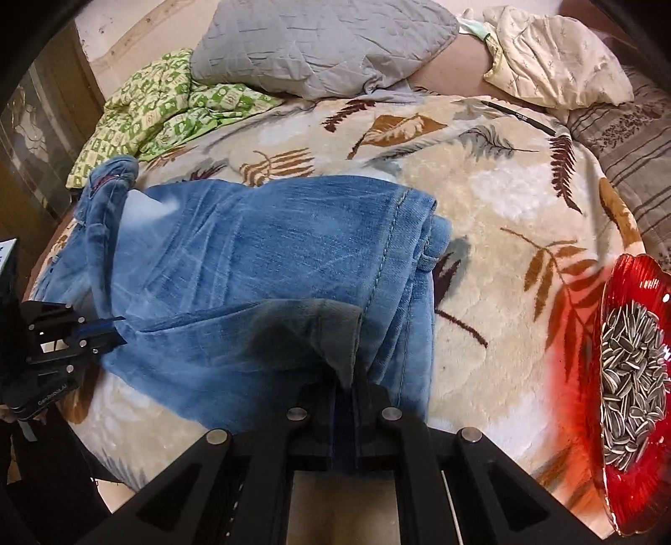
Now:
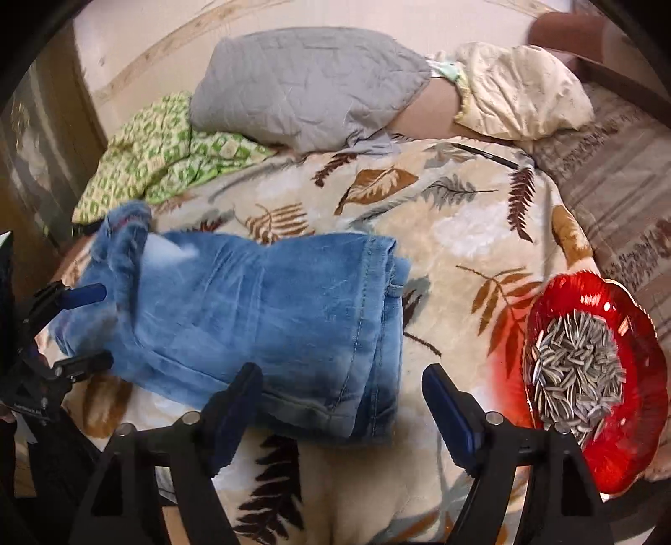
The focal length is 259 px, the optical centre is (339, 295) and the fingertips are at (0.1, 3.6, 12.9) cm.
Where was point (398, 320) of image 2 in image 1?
[428, 303]
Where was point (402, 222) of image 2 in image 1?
[436, 166]
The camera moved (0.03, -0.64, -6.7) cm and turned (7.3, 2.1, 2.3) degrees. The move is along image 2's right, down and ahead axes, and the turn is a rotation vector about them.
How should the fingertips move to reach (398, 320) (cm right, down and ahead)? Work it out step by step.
Same point in image 1: (428, 303)
Lens distortion: too large to triangulate
Depth ≈ 20.4 cm
Right of the camera ≈ 4.8 cm
Down from the camera ≈ 2.0 cm
From the fingertips = (right, down, depth) - fingertips = (4.8, 2.0, 20.4) - (0.1, 3.6, 12.9) = (4.7, -1.6, 7.5) cm
Is that point where the fingertips would close? no
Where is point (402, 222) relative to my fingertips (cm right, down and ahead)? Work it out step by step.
Same point in image 1: (436, 166)
Lens distortion: too large to triangulate
Depth ≈ 26.6 cm
Right of the camera ≈ 6.8 cm
Down from the camera ≈ -7.9 cm
From the fingertips = (right, down, depth) - fingertips = (6.8, -7.9, 26.6) - (0.1, 3.6, 12.9) = (6.7, -11.5, 13.7) cm
Is that point where the fingertips would close? no
